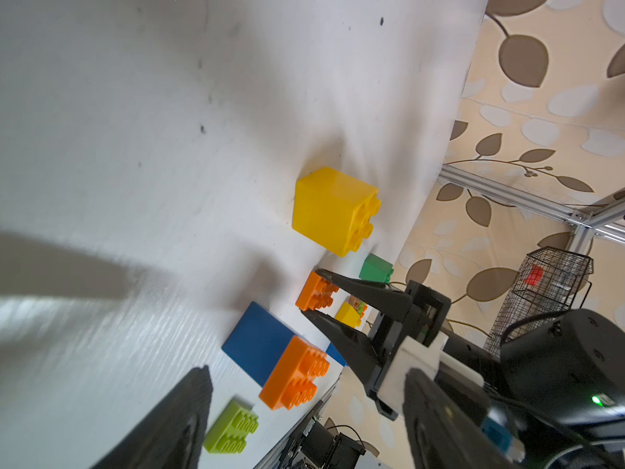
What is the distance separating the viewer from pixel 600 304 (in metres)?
0.71

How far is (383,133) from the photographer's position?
23.7cm

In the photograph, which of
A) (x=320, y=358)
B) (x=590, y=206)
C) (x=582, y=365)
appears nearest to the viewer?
(x=320, y=358)

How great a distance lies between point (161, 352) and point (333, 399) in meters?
0.89

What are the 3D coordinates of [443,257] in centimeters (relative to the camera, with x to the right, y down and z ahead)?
(42.4, 6.9, 85.8)

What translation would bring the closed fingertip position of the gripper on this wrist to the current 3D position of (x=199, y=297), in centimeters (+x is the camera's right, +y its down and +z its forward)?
(-5.0, -2.3, 2.3)

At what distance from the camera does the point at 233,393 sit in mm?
197

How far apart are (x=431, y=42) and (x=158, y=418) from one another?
31.5 centimetres

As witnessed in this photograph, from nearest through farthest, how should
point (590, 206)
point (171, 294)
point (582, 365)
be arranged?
point (171, 294)
point (582, 365)
point (590, 206)

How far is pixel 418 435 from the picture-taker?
84mm

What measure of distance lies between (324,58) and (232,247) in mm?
93

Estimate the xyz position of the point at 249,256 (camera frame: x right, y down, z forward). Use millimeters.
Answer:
(-34, 11, 139)

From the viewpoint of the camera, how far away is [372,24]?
143 mm

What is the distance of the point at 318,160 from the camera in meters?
0.16

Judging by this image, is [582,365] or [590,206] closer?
[582,365]

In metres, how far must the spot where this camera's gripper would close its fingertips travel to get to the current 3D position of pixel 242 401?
0.16

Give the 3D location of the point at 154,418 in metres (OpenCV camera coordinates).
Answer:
(-0.042, 0.045, 0.068)

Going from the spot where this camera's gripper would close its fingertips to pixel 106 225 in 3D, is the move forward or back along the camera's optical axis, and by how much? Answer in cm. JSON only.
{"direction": "back", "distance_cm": 2.3}

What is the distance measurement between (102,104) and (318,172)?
11.3 centimetres

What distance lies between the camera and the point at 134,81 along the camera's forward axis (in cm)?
6.3

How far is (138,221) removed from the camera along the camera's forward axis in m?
0.08

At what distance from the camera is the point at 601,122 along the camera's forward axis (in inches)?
19.20

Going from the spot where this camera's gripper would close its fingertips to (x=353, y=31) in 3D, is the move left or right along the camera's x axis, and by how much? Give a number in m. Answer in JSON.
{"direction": "right", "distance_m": 0.022}

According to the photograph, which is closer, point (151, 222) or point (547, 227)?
point (151, 222)

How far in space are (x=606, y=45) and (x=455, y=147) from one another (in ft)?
1.27

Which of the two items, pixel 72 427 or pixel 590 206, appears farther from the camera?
pixel 590 206

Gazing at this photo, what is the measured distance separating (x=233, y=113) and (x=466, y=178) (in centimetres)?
93.7
